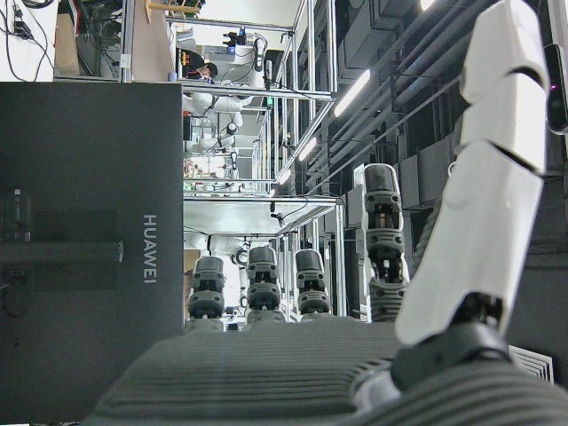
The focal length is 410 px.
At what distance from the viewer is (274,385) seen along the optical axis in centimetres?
8.3

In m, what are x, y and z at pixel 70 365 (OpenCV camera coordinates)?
(-0.335, 0.233, 0.639)

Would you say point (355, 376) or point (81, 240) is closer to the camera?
point (355, 376)

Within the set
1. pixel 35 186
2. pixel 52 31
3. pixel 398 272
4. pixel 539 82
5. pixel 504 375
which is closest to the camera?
pixel 504 375

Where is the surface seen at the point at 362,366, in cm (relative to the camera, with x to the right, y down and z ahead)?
(1.7, 3.3, 9.0)

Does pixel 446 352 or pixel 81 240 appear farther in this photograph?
pixel 81 240

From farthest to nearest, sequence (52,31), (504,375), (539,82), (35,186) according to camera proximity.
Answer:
(52,31)
(35,186)
(539,82)
(504,375)

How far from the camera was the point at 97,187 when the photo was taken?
64.5 centimetres

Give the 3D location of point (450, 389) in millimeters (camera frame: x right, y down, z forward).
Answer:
(26, 27, 65)

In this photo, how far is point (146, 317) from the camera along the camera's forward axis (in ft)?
2.15

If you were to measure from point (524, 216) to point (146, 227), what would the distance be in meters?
0.63

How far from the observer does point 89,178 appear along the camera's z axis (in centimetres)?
64.4

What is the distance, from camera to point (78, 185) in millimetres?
642

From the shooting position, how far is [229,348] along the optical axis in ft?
0.32

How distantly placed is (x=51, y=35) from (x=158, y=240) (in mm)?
862

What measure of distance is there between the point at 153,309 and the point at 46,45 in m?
0.88

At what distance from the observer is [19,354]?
63.1cm

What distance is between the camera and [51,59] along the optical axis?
1145 mm

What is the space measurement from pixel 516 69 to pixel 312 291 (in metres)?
0.14

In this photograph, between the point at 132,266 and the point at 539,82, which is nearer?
the point at 539,82

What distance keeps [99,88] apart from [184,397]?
0.68 meters

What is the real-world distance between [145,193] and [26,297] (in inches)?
9.48

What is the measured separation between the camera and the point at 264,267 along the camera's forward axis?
0.25m
